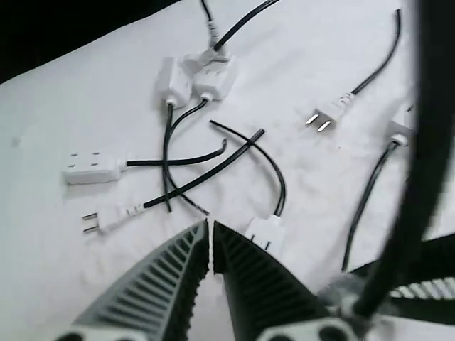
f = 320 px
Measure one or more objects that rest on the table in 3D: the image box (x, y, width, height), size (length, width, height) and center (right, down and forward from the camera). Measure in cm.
black cable: [162, 104, 11, 108], [10.2, 0.8, 1.5], [-5.5, -1.5, 29.5] cm

